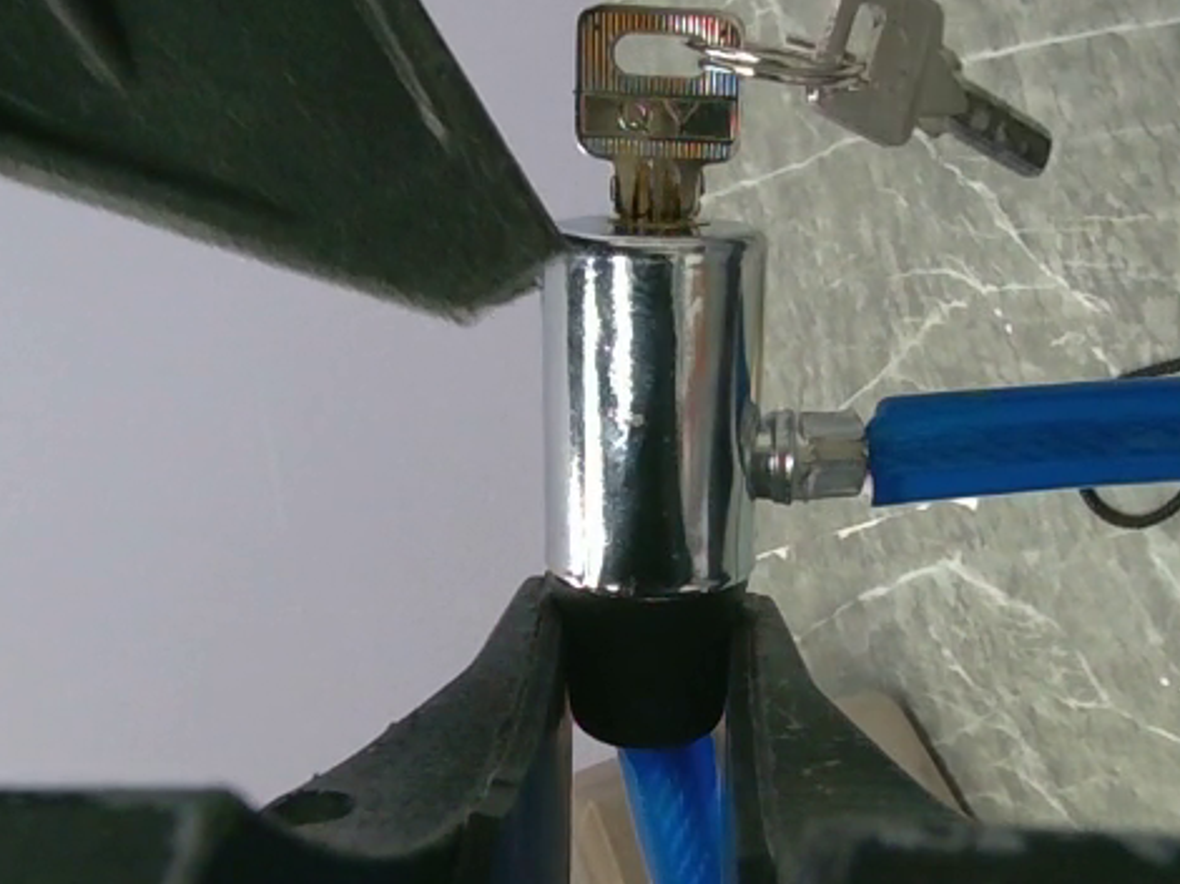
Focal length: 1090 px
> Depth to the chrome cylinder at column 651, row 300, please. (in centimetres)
10.9 centimetres
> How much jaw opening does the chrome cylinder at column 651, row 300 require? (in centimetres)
2.2 centimetres
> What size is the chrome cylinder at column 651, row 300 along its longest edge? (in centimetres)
3.8 centimetres
